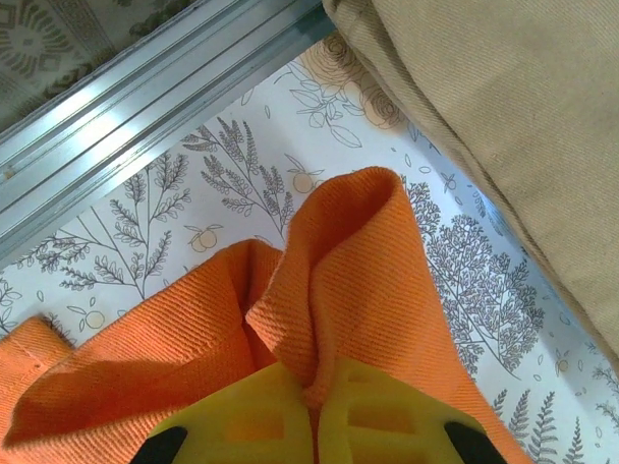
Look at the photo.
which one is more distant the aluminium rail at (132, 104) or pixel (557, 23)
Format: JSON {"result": "aluminium rail at (132, 104)"}
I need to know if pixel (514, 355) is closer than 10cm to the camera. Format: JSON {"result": false}
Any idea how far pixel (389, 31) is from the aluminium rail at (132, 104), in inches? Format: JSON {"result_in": 5.8}
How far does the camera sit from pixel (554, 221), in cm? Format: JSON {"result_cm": 18.3}
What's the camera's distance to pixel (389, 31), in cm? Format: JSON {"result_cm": 16.7}
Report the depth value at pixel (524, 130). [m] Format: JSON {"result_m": 0.175}
